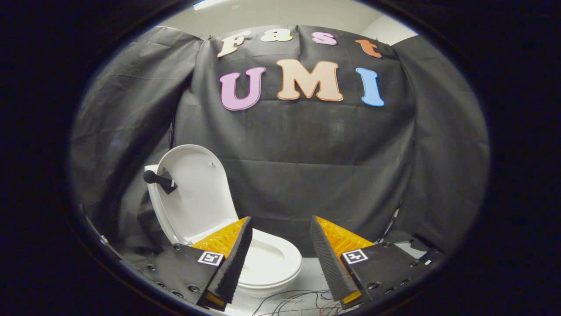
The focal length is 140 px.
Question: Report the depth value at the white oval toilet lid at pixel (197,193).
A) 0.771 metres B) 0.510 metres
Answer: B) 0.510 metres

Question: What's the depth to the spot at (237,78)?
A) 0.365 metres B) 0.672 metres
Answer: B) 0.672 metres

Question: How far is the black cloth wall at pixel (307,166) from me, looking through this camera?
A) 0.740 metres B) 1.448 metres
Answer: A) 0.740 metres

Question: Is the separation between the spot at (296,171) and the camera under 0.3 metres?
A) Yes B) No
Answer: B) No

Question: What distance separates the spot at (248,190) from the camera?
A) 0.319 metres B) 1.228 metres C) 0.500 metres D) 0.784 metres
Answer: D) 0.784 metres

Question: Quick one: depth of the spot at (245,201)?
A) 0.796 metres B) 1.432 metres
Answer: A) 0.796 metres

Question: If I'm looking through this camera, how far away is the spot at (324,127)?
A) 0.688 metres B) 0.386 metres
Answer: A) 0.688 metres

Question: What's the 3D distance the white oval toilet lid at pixel (197,193) to the black cloth wall at pixel (307,166)?
A) 1.168 metres B) 0.547 metres
Answer: B) 0.547 metres

